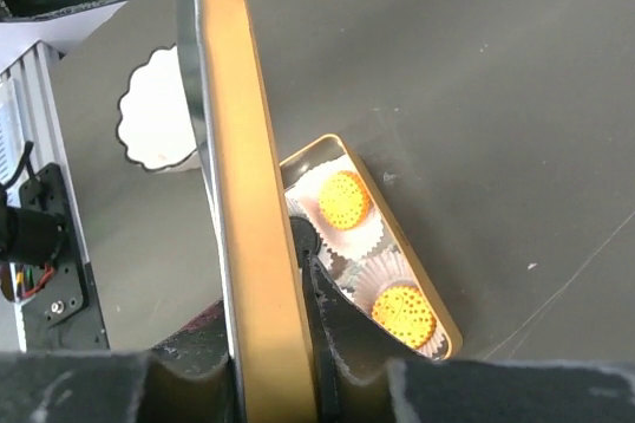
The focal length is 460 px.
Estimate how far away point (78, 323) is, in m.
0.511
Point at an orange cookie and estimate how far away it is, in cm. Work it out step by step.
Pixel: (400, 311)
Endpoints: (382, 292), (431, 333)
Apparent size = sqrt((431 - 382)^2 + (333 - 292)^2) = 64 px
True size: about 4.6 cm
Distance from the camera = focal length * true size / apparent size = 460 * 4.6 / 64 = 33.1 cm
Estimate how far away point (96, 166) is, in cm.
56.0
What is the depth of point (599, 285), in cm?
31.3
